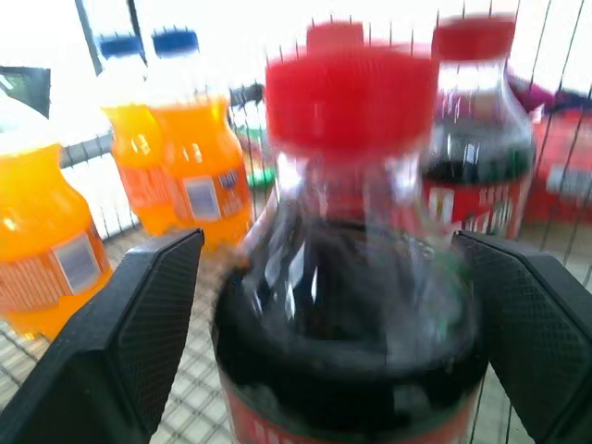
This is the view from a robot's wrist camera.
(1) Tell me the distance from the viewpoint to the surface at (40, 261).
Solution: Approx. 19.7 cm
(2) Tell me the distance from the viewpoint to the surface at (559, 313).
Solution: Approx. 6.0 cm
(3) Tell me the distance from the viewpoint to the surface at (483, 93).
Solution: Approx. 15.0 cm
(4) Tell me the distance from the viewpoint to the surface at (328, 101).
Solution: Approx. 5.8 cm
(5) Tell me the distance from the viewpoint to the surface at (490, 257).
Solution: Approx. 7.9 cm
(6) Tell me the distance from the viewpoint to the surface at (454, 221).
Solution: Approx. 16.1 cm
